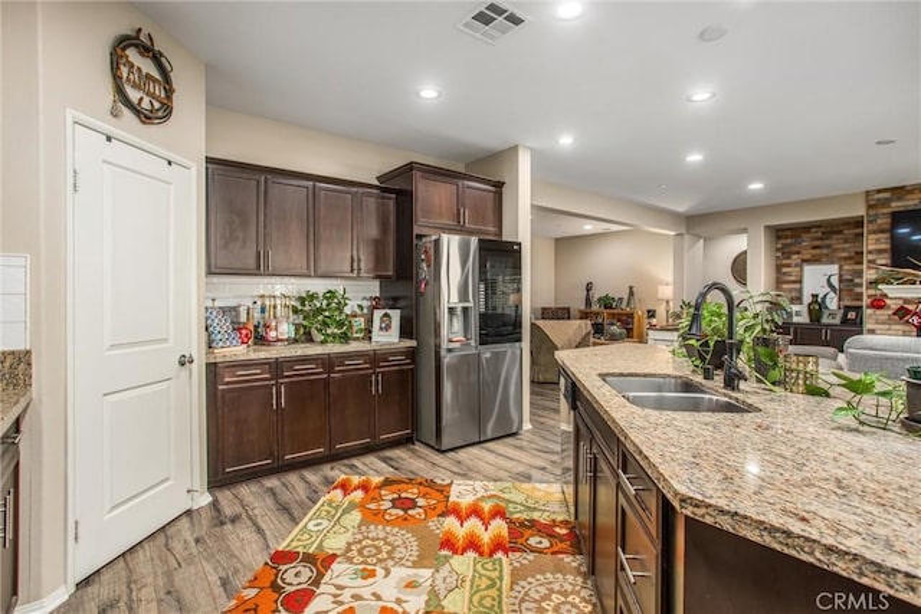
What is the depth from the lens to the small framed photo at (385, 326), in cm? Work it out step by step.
Opposite edges: (385, 308), (385, 343)
Physical size across the line of sight: about 31.4 cm
Size in pixels = 343 - 308 = 35 px
Focal length: about 440 px
Distance from the camera = focal length * physical size / size in pixels = 440 * 31.4 / 35 = 394.7 cm
